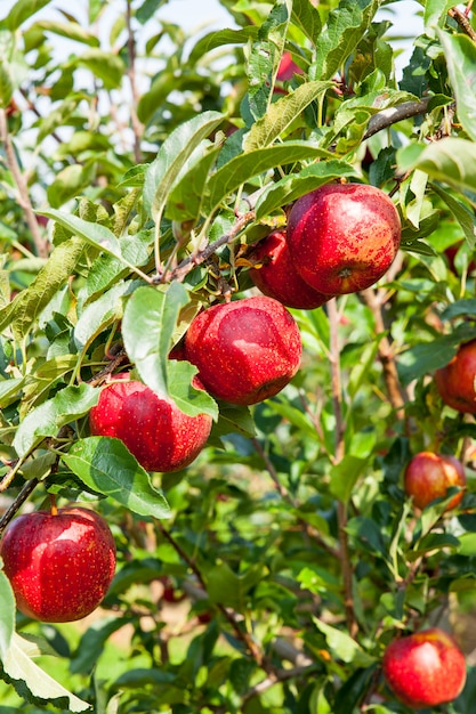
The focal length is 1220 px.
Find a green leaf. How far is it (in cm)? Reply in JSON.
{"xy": [255, 168], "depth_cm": 71.8}
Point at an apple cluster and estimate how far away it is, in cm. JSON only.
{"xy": [328, 245], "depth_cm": 79.4}
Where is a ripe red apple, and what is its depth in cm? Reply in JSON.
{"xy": [148, 426], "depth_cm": 80.3}
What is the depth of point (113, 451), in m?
0.75
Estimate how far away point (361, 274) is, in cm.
81.4
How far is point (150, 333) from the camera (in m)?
0.68
